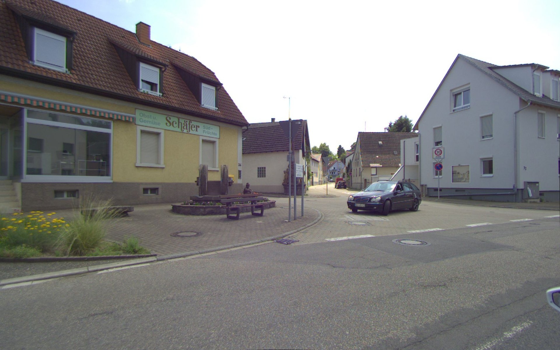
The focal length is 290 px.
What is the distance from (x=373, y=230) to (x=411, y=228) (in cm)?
149

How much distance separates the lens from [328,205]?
14769 millimetres

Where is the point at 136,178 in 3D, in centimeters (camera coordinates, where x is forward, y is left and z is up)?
(1341, 680, -5)

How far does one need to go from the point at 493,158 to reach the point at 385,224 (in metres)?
16.9

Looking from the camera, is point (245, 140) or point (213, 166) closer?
point (213, 166)

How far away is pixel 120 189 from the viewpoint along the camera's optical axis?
1277 centimetres

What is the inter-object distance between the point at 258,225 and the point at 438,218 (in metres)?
6.98

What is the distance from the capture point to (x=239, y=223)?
8414 mm

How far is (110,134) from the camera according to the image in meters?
12.5

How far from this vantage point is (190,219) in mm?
8938

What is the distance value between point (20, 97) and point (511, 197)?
26.8 m

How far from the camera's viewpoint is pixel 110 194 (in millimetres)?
12456

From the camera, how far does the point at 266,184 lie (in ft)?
91.2

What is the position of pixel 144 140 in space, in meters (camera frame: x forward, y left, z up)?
(13.88, 6.67, 1.69)

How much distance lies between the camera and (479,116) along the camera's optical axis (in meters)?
21.8

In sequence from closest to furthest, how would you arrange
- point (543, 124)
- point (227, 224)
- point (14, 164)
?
1. point (227, 224)
2. point (14, 164)
3. point (543, 124)

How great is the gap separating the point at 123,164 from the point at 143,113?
99.6 inches

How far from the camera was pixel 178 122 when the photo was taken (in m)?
15.1

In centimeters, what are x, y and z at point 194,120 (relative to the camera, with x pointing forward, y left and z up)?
(1588, 487, 300)

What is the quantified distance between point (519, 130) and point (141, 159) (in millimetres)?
23608

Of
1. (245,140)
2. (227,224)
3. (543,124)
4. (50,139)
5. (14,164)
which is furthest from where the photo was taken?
(245,140)

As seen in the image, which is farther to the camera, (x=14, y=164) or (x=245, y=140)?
(x=245, y=140)

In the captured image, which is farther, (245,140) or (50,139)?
(245,140)
